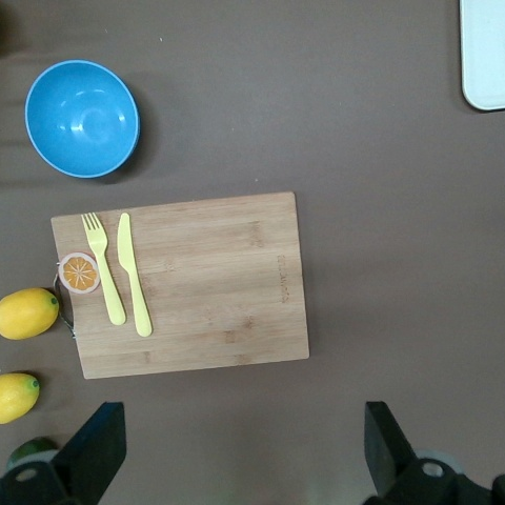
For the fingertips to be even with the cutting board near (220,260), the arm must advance three hundred ninety-six millimetres.
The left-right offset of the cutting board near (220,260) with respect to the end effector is sixty millimetres left.
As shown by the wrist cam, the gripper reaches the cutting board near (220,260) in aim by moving up.
